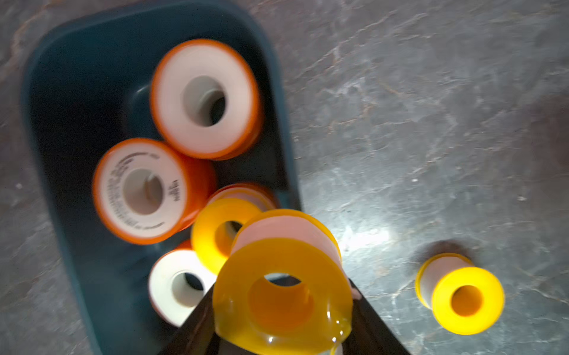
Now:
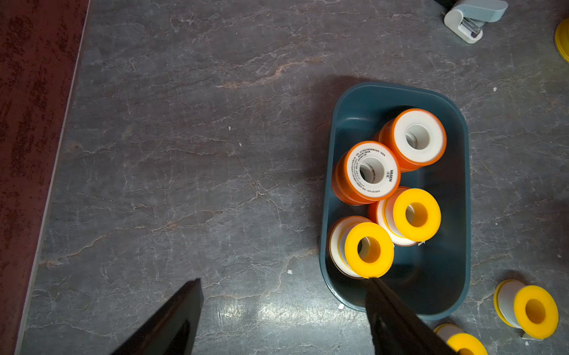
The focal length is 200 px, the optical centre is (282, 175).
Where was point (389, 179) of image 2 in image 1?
[175, 198]
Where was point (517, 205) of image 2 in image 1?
[450, 139]
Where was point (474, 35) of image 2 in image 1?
out of view
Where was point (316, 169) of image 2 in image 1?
hidden
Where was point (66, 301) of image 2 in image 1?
out of view
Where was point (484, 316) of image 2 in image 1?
[403, 309]
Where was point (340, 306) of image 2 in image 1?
hidden
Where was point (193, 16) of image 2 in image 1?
out of view
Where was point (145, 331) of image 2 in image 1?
on the gripper
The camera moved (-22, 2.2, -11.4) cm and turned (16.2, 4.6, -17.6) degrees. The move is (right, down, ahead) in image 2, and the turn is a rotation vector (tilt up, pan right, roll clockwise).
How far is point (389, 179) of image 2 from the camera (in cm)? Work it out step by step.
Match in image 1: (175, 198)
Lens distortion: small
Without the rotation = (175, 198) rotated by (-16.2, -4.6, 17.6) degrees = (136, 220)
Disparity in x = 136 - 389 = -253 px
Pixels from centre = 136 - 282 = -146 px
Depth = (focal length * move right - pixels from centre * move ahead) / disparity = (200 * (-22) - (-146) * (-11.4)) / (-253) = (-4400 - 1664.4) / (-253) = -6064.4 / (-253) = 24.0 cm
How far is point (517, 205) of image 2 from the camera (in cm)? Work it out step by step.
Match in image 1: (450, 139)
Lens distortion: small
Without the rotation = (450, 139) rotated by (-16.2, -4.6, 17.6) degrees = (422, 244)
Disparity in x = 422 - 517 = -95 px
Pixels from centre = 422 - 282 = 140 px
Depth = (focal length * move right - pixels from centre * move ahead) / disparity = (200 * (-22) - 140 * (-11.4)) / (-95) = (-4400 - (-1596)) / (-95) = -2804 / (-95) = 29.5 cm
